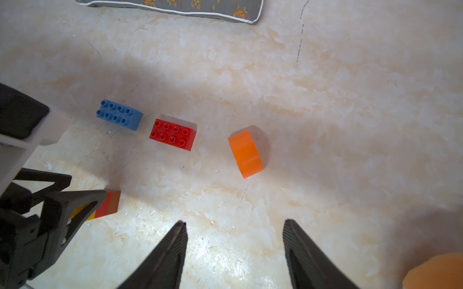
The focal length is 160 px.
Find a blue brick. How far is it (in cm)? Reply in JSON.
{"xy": [114, 112], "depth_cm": 27.1}
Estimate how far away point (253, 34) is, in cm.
29.7
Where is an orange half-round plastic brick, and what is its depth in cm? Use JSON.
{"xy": [245, 152], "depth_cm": 22.3}
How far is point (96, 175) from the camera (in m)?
0.273
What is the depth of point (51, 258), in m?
0.155
